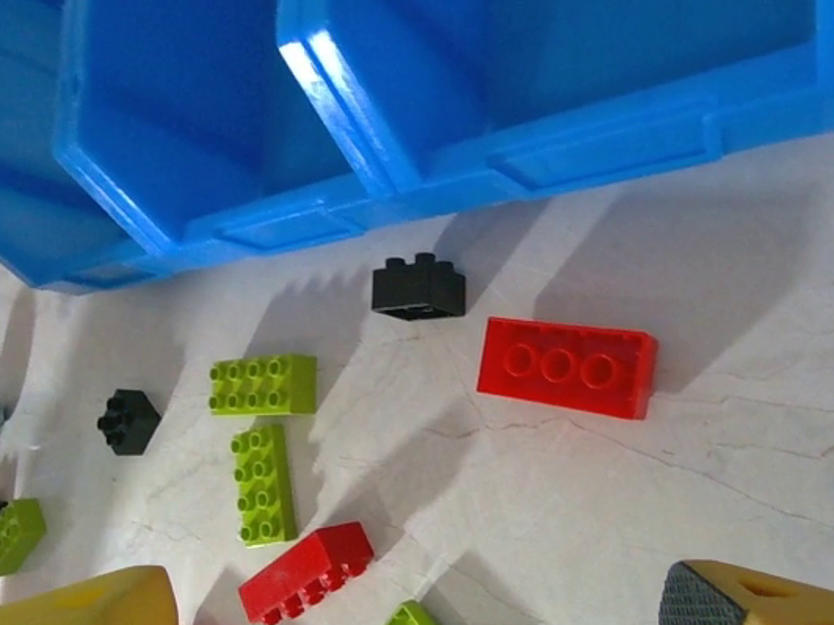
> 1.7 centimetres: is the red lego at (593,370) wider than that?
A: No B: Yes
B
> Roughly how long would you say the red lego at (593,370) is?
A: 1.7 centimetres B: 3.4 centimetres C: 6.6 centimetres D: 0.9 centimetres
C
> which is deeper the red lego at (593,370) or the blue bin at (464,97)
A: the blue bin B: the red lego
A
